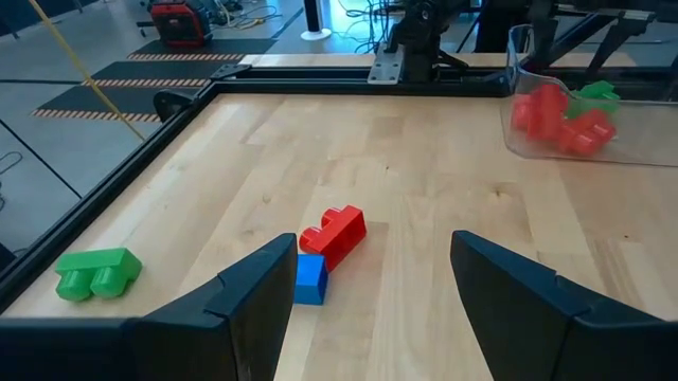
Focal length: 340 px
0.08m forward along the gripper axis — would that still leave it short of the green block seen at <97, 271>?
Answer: yes
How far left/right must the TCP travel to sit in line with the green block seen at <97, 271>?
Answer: 23.8cm left or so.
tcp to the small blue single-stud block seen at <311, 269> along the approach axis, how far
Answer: About 15.6cm along the axis.
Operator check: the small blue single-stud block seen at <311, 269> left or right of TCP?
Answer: Hmm, left.
